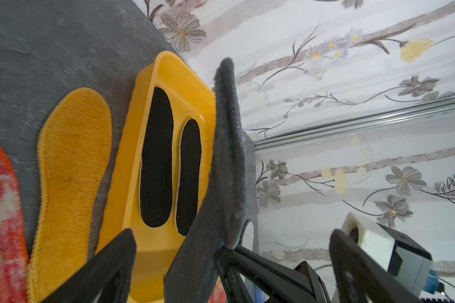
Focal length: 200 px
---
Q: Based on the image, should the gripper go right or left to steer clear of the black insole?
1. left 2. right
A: 2
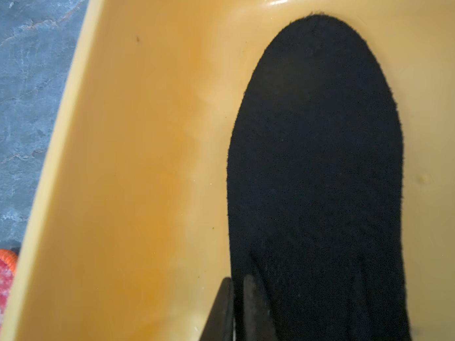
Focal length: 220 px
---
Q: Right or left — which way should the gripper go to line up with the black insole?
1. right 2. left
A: 1
